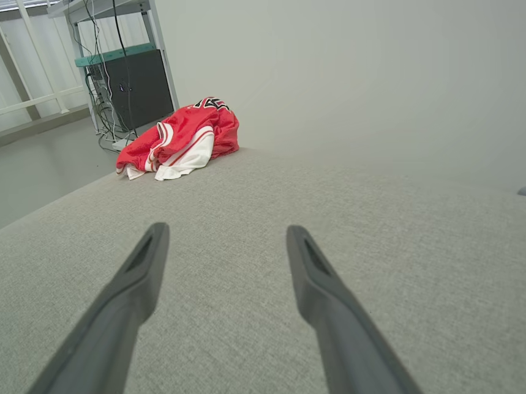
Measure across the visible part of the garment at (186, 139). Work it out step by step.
Actual span ≈ 21.7 cm
Opposite edges: (119, 173), (235, 116)
Span in pixels = √((235 - 119)² + (173 - 116)²) = 129 px
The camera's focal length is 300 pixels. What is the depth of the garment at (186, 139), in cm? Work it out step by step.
Depth = focal length · actual span / span in pixels = 300 · 21.7 / 129 = 50.5 cm
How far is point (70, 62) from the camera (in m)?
2.57
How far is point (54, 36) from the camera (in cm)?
245.4
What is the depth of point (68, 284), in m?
0.28
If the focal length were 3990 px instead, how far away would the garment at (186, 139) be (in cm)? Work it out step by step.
Depth = focal length · actual span / span in pixels = 3990 · 21.7 / 129 = 671.2 cm
